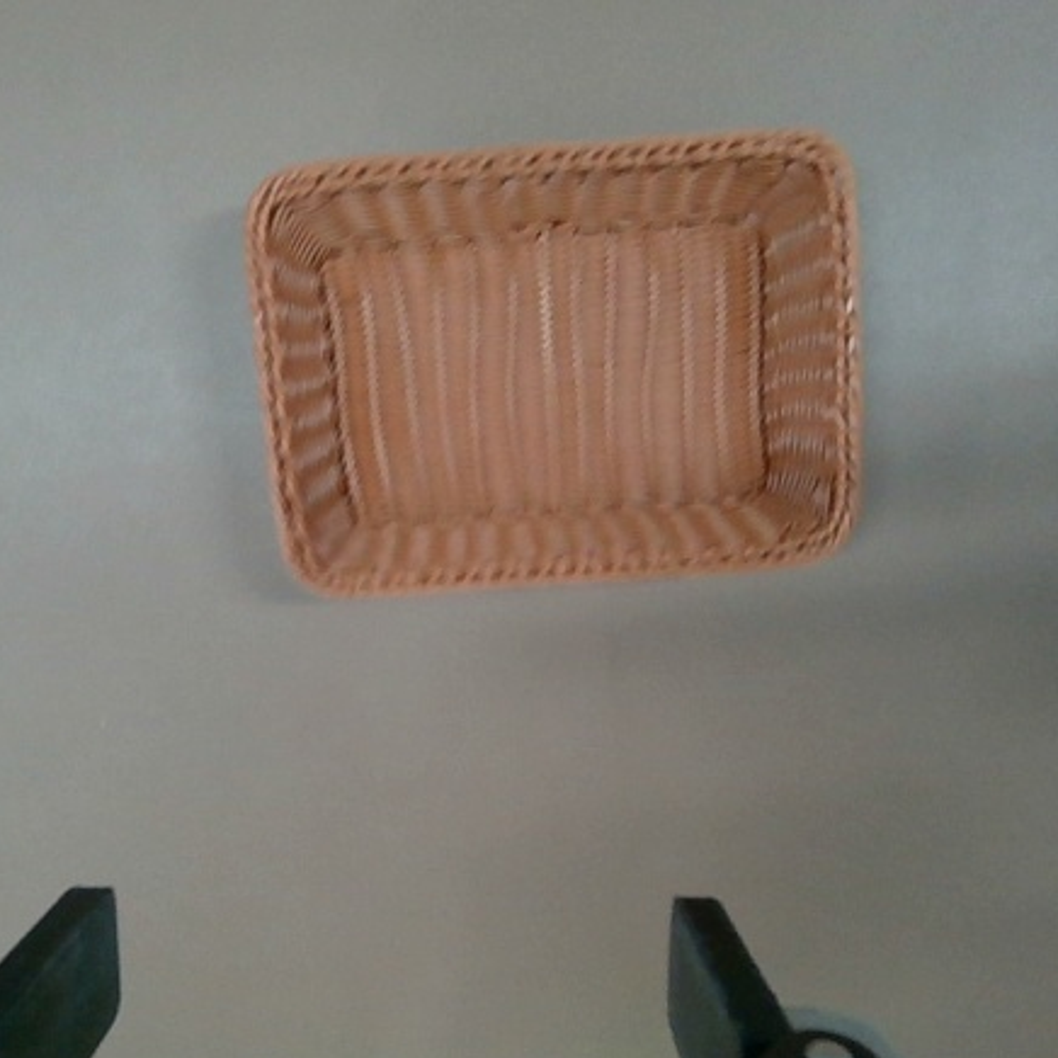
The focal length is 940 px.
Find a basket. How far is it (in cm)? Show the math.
Position in the image: (552, 362)
Edges: (263, 382), (854, 345)
Span in the image = √((854 − 263)² + (382 − 345)²) = 592 px
Physical span ≈ 34.1 cm
Depth = focal length × physical span ÷ span in the image = 940 × 34.1 ÷ 592 = 54.1 cm
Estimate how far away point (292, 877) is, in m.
0.667
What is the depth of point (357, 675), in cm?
64.0
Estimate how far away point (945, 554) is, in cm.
62.8
